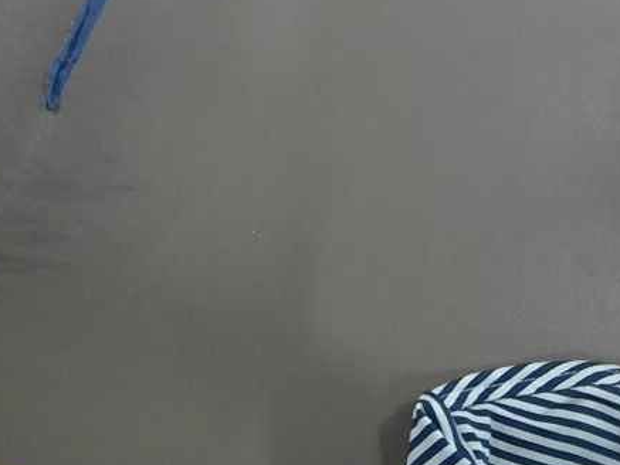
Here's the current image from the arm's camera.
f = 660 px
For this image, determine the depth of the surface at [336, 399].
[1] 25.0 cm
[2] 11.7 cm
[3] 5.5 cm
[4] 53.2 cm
[1]
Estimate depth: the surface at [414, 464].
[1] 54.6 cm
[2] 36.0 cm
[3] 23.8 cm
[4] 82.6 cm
[3]
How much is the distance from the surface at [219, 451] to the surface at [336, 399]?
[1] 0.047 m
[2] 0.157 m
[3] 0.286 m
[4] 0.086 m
[1]
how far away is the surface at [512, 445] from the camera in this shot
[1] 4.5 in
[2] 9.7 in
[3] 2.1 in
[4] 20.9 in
[2]
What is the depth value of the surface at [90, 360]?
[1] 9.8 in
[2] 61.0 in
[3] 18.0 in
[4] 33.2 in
[1]
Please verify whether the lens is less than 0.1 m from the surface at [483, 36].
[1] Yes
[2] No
[2]
